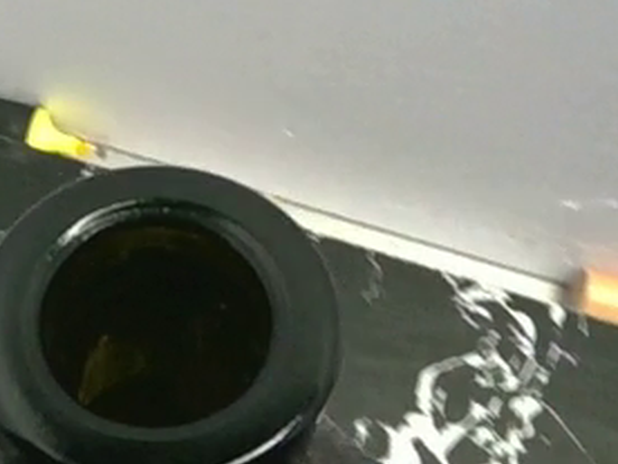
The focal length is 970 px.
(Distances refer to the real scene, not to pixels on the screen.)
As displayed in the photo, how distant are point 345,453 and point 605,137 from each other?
319mm

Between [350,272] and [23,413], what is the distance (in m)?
0.355

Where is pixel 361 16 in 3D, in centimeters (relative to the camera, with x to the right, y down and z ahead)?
(1.8, -8.1, 37.6)

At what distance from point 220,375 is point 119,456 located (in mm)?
28

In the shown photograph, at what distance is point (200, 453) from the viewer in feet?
0.257

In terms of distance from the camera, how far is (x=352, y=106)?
0.412 meters

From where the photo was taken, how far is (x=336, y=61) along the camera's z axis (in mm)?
394

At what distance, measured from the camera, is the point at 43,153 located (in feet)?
1.426

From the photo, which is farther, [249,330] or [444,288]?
[444,288]

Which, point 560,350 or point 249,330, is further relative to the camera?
point 560,350

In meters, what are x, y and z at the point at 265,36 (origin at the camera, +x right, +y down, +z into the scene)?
(-0.019, -0.077, 0.391)

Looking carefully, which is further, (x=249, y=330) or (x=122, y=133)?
(x=122, y=133)

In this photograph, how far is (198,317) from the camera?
0.326 feet

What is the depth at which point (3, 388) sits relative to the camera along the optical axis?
7.8 centimetres

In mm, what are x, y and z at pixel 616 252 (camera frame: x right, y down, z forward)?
(132, 9, 444)

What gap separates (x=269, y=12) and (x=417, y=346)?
0.151m

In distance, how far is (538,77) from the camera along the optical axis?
1.256ft

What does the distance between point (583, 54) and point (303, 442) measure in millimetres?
312

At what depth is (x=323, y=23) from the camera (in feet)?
1.251

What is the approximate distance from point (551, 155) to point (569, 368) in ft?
0.296

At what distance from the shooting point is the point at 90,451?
0.077 m
